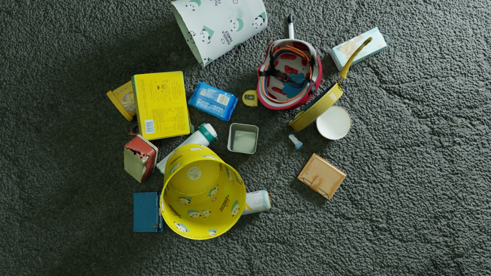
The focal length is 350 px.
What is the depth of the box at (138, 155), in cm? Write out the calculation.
Opposite edges: (124, 145), (154, 170)
Physical size across the view ≈ 12.3 cm
Size in the image = √((154 − 124)² + (170 − 145)²) = 39 px
Depth = focal length × physical size / size in the image = 350 × 12.3 / 39 = 110.4 cm
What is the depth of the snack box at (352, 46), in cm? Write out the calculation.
Opposite edges: (333, 60), (383, 36)
Physical size across the view ≈ 19.0 cm
Size in the image = √((383 − 333)² + (60 − 36)²) = 55 px
Depth = focal length × physical size / size in the image = 350 × 19.0 / 55 = 120.9 cm
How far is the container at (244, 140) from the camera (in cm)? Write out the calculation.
Opposite edges: (245, 124), (241, 153)
Physical size across the view ≈ 9.6 cm
Size in the image = √((245 − 241)² + (153 − 124)²) = 29 px
Depth = focal length × physical size / size in the image = 350 × 9.6 / 29 = 115.9 cm
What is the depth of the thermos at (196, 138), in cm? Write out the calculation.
Opposite edges: (159, 170), (213, 128)
Physical size across the view ≈ 23.0 cm
Size in the image = √((213 − 159)² + (170 − 128)²) = 68 px
Depth = focal length × physical size / size in the image = 350 × 23.0 / 68 = 118.4 cm
